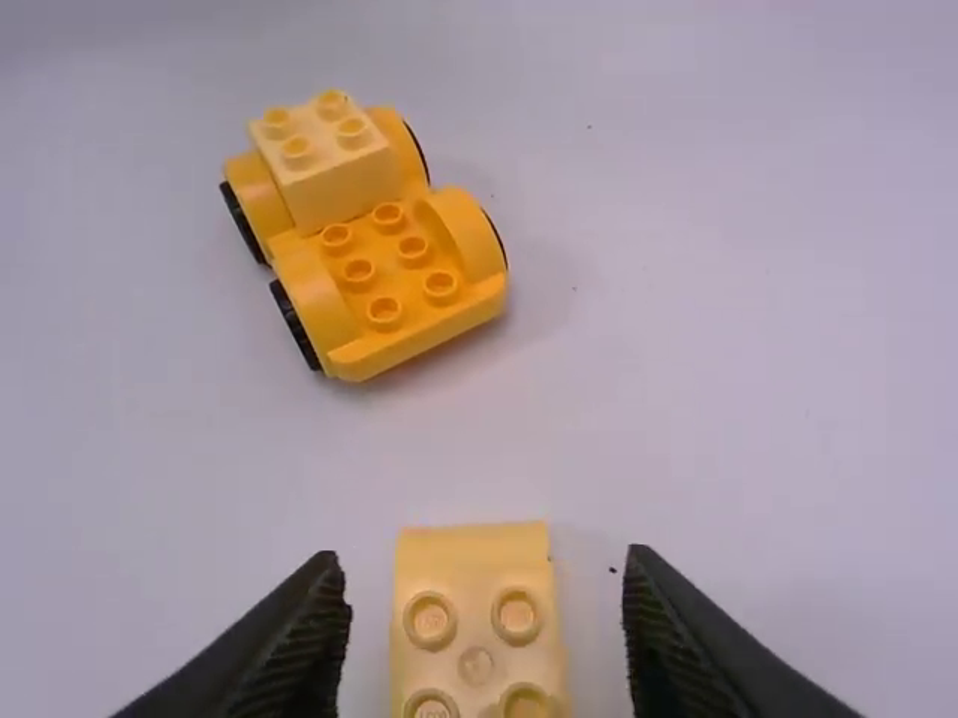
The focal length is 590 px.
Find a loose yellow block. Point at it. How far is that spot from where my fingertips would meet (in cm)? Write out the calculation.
Where the fingertips would meet: pixel (485, 581), depth: about 9.5 cm
Loose yellow block: pixel (476, 578), depth: about 10.9 cm
Ahead = object depth - fingertip depth = 10.9 - 9.5 = 1.4 cm
Right of the fingertips: about -0.1 cm
Down from the fingertips: about 0.5 cm
Total distance = sqrt(ahead^2 + right^2 + down^2) = sqrt(1.4^2 + (-0.1)^2 + 0.5^2) = 1.5 cm
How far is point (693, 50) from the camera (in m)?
0.253
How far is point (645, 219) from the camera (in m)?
0.195
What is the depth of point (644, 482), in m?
0.143
